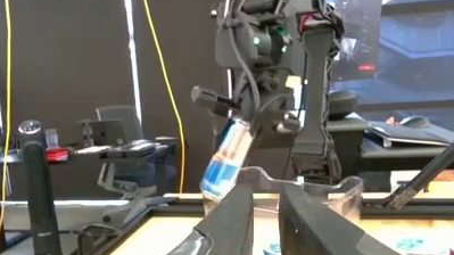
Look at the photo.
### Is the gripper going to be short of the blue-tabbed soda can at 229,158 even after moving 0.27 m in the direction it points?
yep

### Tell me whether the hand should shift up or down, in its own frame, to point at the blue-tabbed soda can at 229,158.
down

